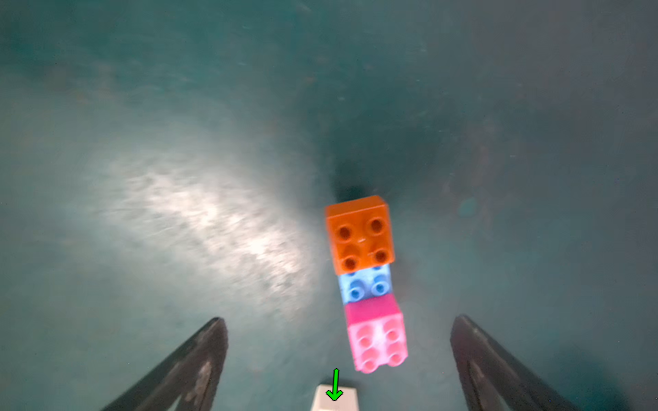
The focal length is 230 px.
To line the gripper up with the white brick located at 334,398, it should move 2 millimetres to the right and 132 millimetres down.
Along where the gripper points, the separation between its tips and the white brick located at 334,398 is 41 millimetres.
